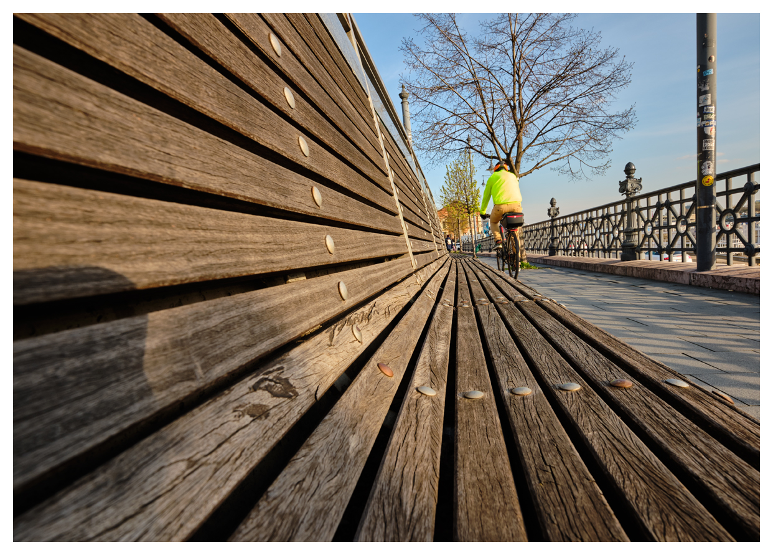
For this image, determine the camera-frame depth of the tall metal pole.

About 173.8 inches.

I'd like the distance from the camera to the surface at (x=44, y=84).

The depth is 33.7 inches.

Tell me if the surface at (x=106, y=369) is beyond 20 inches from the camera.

Yes

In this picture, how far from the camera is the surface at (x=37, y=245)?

Close to 32.6 inches.

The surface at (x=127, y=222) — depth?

36.0 inches from the camera.

